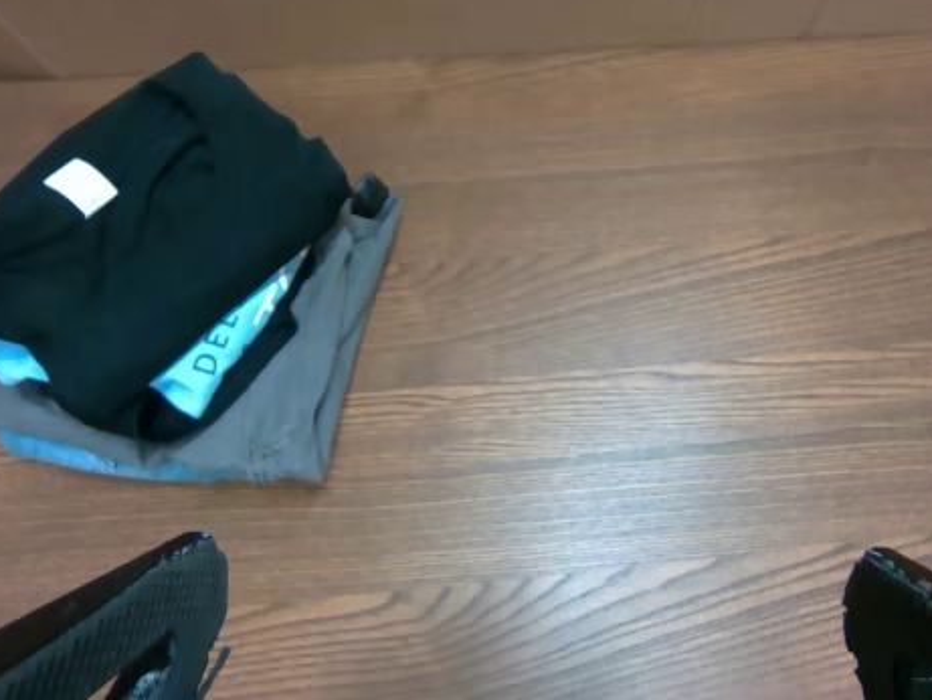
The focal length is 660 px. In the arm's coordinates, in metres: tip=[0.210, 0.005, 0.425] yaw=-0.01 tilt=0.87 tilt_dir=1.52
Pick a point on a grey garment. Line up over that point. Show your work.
Grey garment: at (275, 409)
Going straight down, the gripper lands at: (508, 616)
Error right in the image ≈ -0.170 m
Error up in the image ≈ 0.132 m
Image right, in the arm's axes = (cos(yaw), sin(yaw)) = (cos(-0.01), sin(-0.01)) = (1.000, -0.010)
Image up, in the arm's axes = (-sin(yaw), cos(yaw)) = (0.010, 1.000)
Move = error right * image right + error up * image up = -0.170 * (1.000, -0.010) + 0.132 * (0.010, 1.000) = (-0.169, 0.134) m
Goal = tip + move = (0.210, 0.005) + (-0.169, 0.134) = (0.041, 0.139) m
Length of the move = sqrt((-0.169)^2 + 0.134^2) = 0.216 m
Lined up before the move (within 0.02 m)? 0.216 >= 0.02, so no
